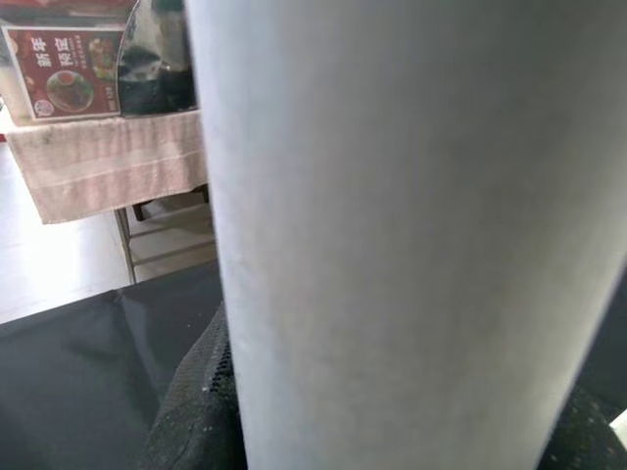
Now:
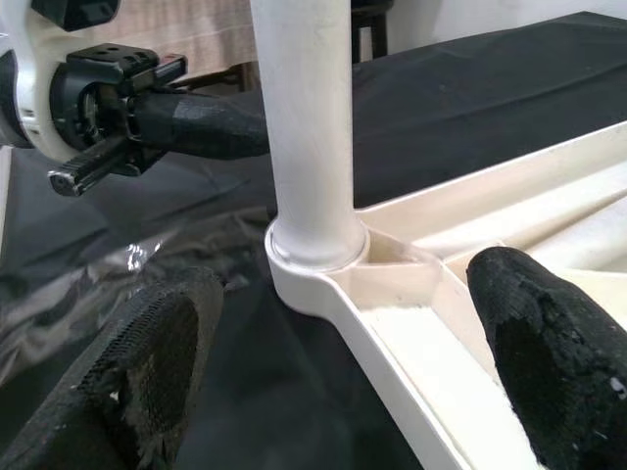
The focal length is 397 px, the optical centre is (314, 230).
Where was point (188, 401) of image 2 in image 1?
on the gripper
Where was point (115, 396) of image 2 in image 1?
on the gripper
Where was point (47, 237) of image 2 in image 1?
out of view
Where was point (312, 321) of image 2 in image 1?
out of view
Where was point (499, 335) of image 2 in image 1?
on the gripper
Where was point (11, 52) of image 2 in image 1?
out of view
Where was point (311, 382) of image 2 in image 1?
out of view
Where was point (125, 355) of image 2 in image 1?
on the gripper
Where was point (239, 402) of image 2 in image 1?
out of view
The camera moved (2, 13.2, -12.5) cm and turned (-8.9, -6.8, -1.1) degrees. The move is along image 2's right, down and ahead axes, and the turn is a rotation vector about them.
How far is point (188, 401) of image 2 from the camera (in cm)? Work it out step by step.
Match in image 1: it moves with the camera, so can't triangulate
Depth by eye ≈ 7.8 cm
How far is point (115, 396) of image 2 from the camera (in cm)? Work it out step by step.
Match in image 1: it moves with the camera, so can't triangulate
Depth by eye ≈ 6.0 cm
